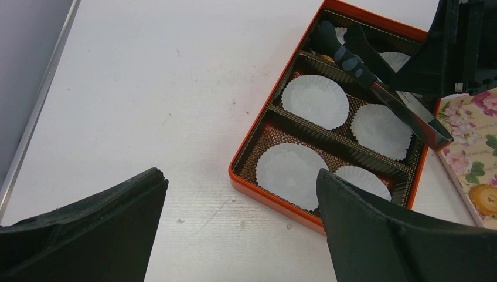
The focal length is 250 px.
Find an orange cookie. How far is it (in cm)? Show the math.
Location: (482, 192)
Opposite edges: (482, 184), (482, 214)
Span in the image = 214 - 184 = 30 px
True span: about 3.9 cm
Depth = focal length * true span / span in the image = 250 * 3.9 / 30 = 32.5 cm
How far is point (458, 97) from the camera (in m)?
0.373
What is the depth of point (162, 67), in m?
0.408
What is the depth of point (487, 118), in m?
0.373
